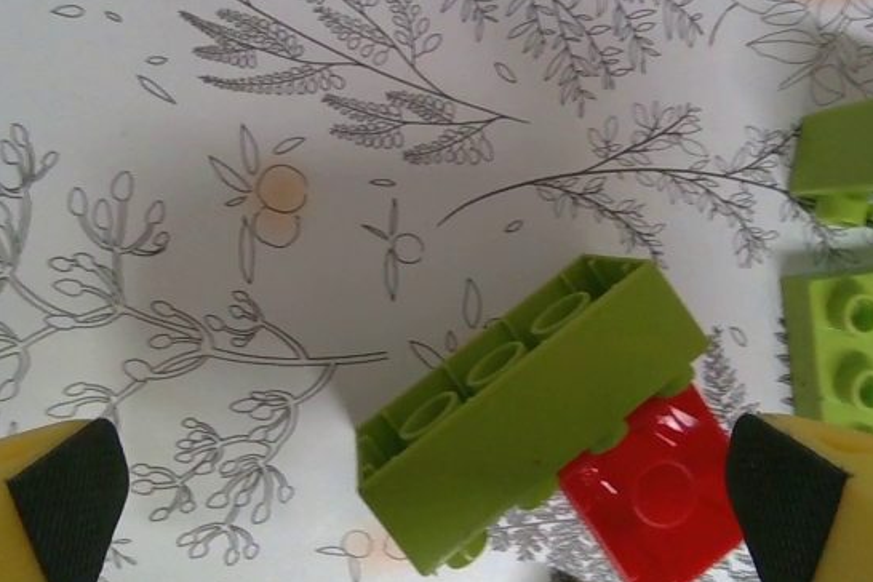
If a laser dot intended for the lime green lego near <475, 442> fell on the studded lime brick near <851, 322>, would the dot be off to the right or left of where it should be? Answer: Right.
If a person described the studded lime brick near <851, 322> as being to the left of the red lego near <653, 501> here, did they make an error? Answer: Yes.
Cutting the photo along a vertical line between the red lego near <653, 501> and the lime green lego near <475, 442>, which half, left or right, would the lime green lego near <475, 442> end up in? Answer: Left.
